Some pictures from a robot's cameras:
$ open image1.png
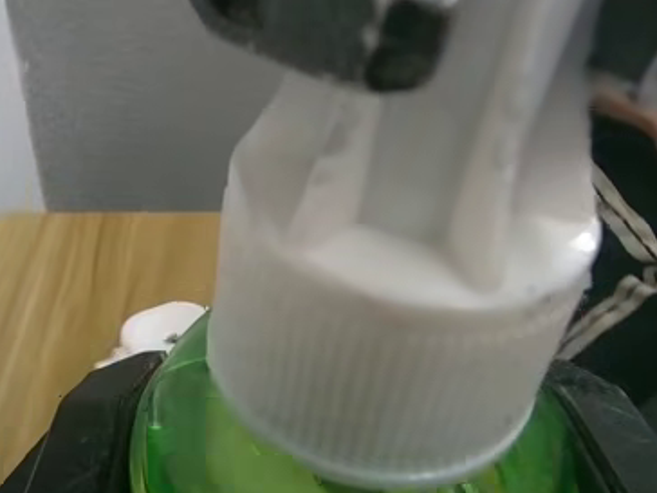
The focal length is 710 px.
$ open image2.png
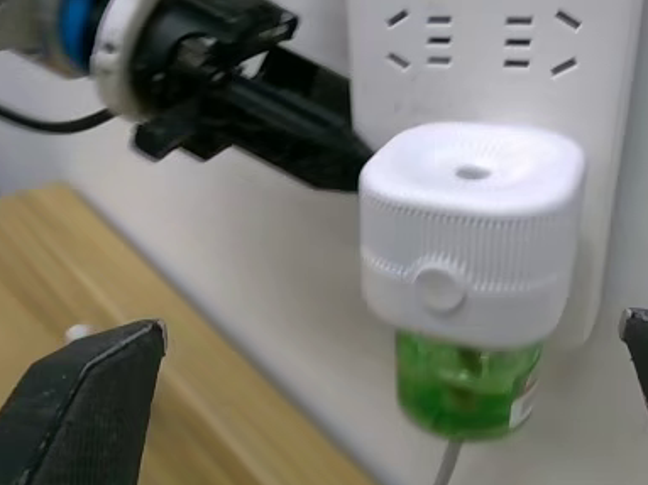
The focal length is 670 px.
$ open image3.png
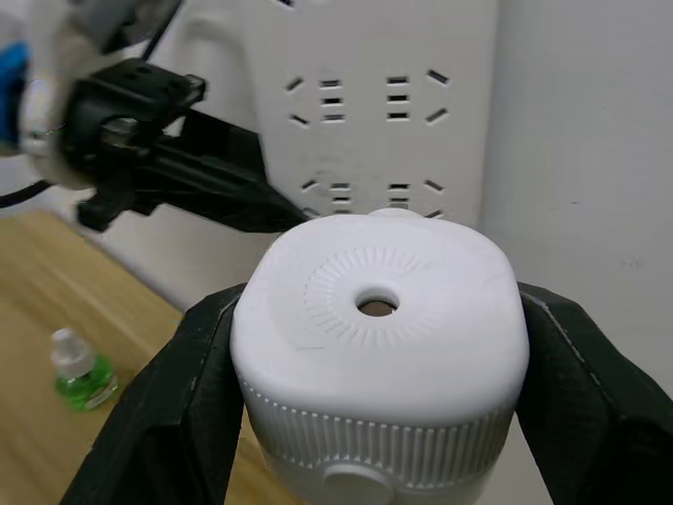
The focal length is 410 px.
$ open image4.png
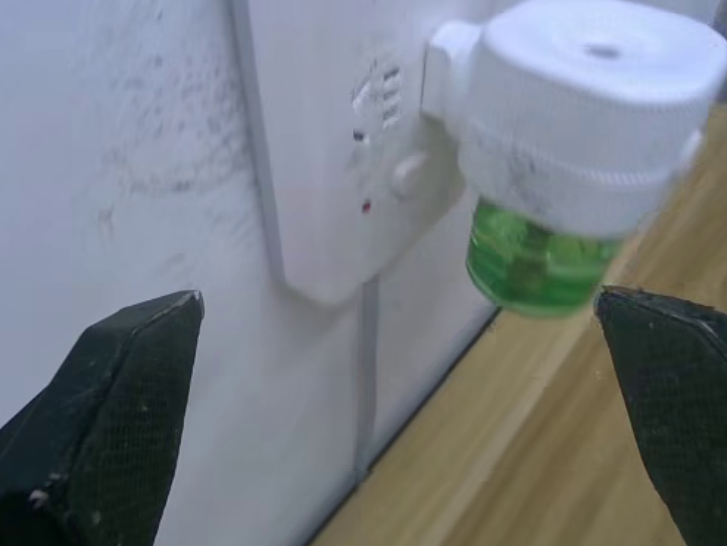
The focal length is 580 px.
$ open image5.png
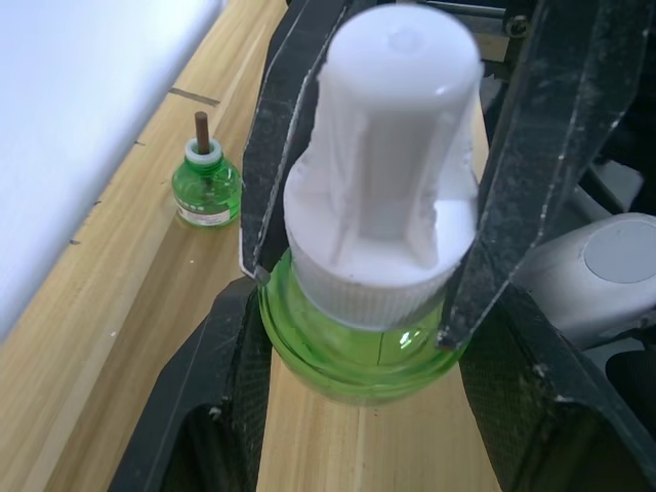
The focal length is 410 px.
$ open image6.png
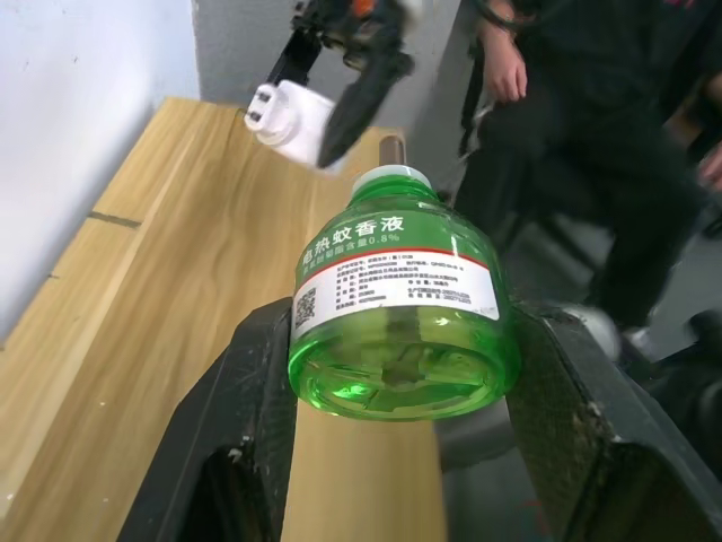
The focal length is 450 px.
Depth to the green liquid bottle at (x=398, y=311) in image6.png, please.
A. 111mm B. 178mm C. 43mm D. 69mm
D
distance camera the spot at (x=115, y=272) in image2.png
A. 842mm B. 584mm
B
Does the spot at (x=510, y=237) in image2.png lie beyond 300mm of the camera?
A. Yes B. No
B
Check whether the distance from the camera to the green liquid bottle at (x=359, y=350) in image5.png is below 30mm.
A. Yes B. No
B
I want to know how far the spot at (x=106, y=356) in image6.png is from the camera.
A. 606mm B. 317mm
B
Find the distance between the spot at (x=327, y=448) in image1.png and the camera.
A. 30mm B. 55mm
B
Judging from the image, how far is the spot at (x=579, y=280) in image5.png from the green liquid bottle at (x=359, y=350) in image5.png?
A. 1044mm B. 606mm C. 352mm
C
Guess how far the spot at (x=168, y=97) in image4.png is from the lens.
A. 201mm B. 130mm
B
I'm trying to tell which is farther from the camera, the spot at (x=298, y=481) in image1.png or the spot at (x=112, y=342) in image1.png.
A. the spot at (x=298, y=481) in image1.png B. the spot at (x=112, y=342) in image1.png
B
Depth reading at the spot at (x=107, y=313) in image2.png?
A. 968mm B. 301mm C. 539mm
C
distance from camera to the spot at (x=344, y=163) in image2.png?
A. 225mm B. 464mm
A
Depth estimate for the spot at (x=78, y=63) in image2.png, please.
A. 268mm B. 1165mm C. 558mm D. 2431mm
A
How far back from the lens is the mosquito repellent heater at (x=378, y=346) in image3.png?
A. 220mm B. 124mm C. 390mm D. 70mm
D
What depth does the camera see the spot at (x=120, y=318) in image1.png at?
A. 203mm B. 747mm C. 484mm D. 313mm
C
